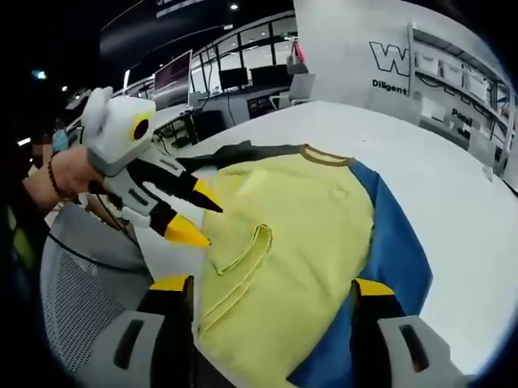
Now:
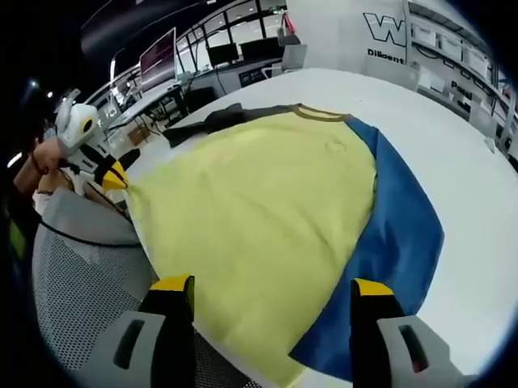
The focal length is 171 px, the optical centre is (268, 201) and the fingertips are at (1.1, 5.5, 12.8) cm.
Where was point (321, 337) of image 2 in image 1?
[316, 366]
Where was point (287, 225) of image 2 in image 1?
[290, 270]
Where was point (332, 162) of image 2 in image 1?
[333, 210]
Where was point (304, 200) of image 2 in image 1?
[306, 247]
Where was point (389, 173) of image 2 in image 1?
[386, 220]
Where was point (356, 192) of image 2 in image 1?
[353, 241]
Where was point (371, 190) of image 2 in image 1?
[367, 240]
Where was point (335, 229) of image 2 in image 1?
[332, 276]
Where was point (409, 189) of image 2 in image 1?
[403, 235]
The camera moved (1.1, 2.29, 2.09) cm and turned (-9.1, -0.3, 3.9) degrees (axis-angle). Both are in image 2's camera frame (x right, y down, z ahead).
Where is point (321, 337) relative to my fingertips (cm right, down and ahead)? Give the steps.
Same point in image 1: (316, 366)
Lens distortion: too large to triangulate
Depth: about 10.1 cm
Right of the camera: about 4.3 cm
Down from the camera: about 11.1 cm
From the fingertips = (right, down, depth) - fingertips = (4.3, 11.1, 10.1) - (1.1, 5.5, 12.8) = (3.2, 5.6, -2.7) cm
Between the fingers? no
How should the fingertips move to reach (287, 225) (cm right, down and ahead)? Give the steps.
Same point in image 1: (290, 270)
Lens distortion: too large to triangulate
Depth: about 17.7 cm
Right of the camera = (x - centre x) * depth / focal length = (287 - 268) * 17.7 / 171 = 2.0 cm
Down from the camera = (y - centre y) * depth / focal length = (225 - 201) * 17.7 / 171 = 2.5 cm
From the fingertips = (right, down, depth) - fingertips = (2.0, 2.5, 17.7) - (1.1, 5.5, 12.8) = (0.9, -3.0, 4.9) cm
Between the fingers? no
